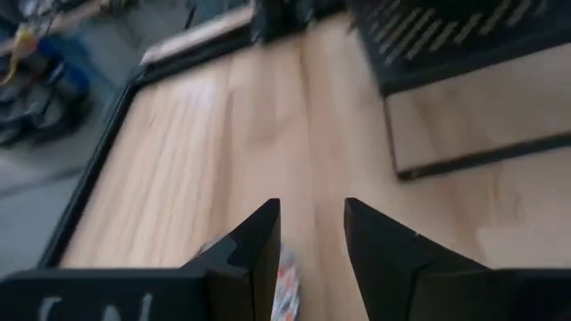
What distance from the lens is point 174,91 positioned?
58.8 centimetres

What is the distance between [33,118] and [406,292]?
3.350 metres

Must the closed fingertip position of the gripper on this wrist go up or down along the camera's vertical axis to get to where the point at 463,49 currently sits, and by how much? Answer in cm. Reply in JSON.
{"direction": "up", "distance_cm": 9.4}

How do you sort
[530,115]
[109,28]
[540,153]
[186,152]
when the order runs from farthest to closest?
[109,28] > [186,152] > [530,115] > [540,153]

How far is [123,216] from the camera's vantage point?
42.4 cm

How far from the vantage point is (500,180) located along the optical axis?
0.870 ft

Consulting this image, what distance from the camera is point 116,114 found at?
595mm

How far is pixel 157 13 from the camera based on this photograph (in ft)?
9.079

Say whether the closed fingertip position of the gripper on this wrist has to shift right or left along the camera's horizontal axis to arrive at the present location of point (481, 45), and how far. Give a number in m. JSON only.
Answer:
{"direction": "right", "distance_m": 0.116}

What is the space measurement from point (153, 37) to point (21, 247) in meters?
1.964

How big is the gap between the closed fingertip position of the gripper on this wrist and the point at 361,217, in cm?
2.6

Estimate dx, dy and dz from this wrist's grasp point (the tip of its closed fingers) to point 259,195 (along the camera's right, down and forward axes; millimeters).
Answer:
(-45, 21, 246)

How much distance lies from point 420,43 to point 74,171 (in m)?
2.715

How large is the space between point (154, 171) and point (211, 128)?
0.112 m

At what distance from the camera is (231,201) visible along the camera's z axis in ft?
1.203

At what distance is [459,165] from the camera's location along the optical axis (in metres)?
0.287

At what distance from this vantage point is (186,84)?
0.588 meters

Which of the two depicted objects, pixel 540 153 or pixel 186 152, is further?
pixel 186 152

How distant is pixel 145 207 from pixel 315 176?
0.255m

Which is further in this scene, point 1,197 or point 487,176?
point 1,197

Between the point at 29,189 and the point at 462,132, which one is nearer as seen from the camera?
the point at 462,132

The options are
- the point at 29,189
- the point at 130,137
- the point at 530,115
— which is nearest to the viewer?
the point at 530,115

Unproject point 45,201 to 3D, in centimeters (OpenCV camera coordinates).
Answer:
(-182.8, 29.1, 215.2)

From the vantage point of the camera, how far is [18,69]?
2372mm

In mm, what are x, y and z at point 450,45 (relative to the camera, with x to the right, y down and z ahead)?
(111, -81, 196)

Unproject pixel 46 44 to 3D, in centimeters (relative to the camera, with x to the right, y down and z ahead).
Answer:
(-224.3, -111.0, 266.1)

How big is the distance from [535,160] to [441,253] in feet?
0.922
